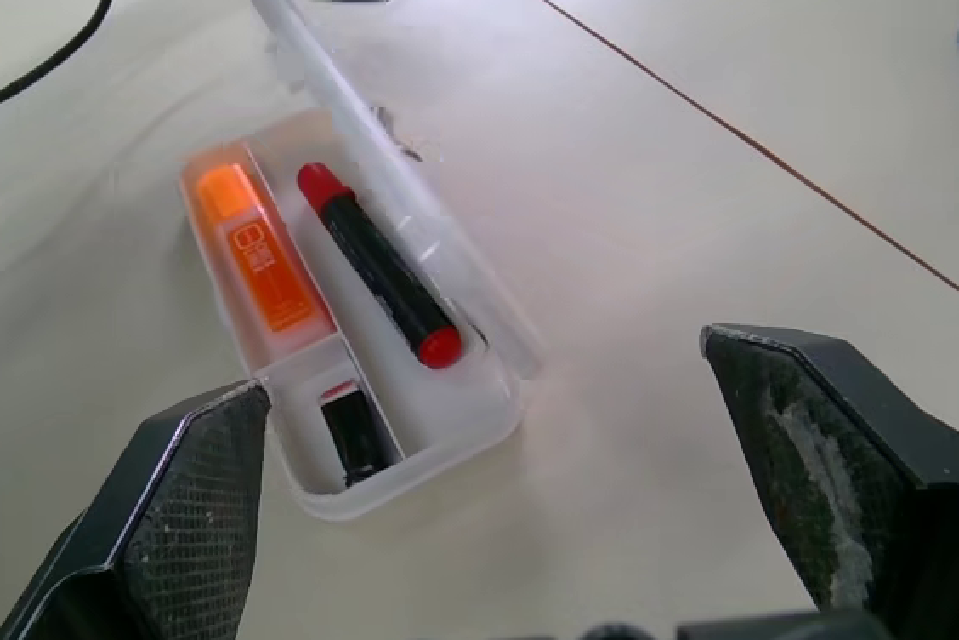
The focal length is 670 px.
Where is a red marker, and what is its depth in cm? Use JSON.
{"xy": [434, 339], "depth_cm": 23.8}
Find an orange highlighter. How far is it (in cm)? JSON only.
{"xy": [276, 285], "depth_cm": 26.7}
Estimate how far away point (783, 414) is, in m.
0.080
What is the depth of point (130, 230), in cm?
32.1
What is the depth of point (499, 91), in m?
0.345
